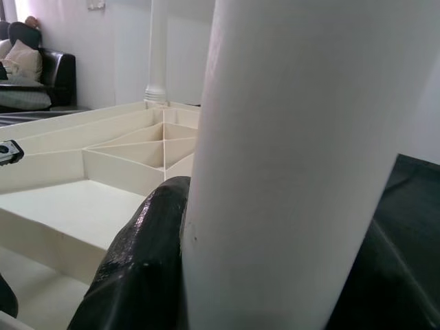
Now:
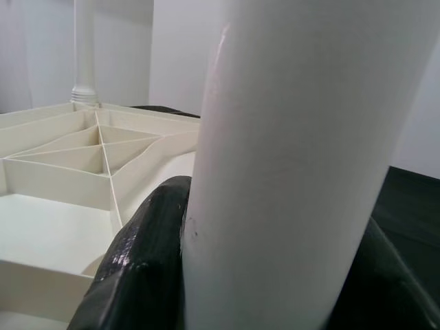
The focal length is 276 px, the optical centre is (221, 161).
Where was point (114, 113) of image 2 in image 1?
[180, 112]
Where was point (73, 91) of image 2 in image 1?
[147, 90]
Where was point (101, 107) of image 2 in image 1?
[169, 106]
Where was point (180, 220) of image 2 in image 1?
on the gripper
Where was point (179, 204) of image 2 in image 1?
on the gripper
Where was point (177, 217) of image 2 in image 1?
on the gripper
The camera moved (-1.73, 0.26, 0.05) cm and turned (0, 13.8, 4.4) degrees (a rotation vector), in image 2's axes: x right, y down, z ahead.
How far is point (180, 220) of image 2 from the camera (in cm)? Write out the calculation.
Same point in image 1: it moves with the camera, so can't triangulate
Estimated depth ≈ 6.5 cm
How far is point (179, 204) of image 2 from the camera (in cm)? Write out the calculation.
Same point in image 1: it moves with the camera, so can't triangulate
Estimated depth ≈ 6.8 cm
